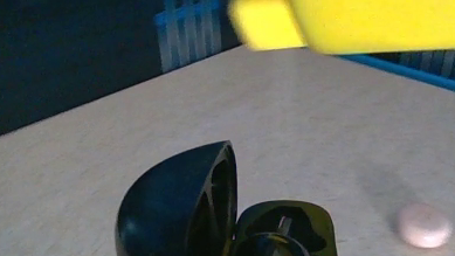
If a tool must reach the lid at (177, 213) from the side not facing the small pale pink round disc at (424, 226), is that right or left, from the camera's view? -> left
If someone looked at this image through the back of the sheet, on which side of the small pale pink round disc at (424, 226) would they see the lid at (177, 213), right or left? -> right
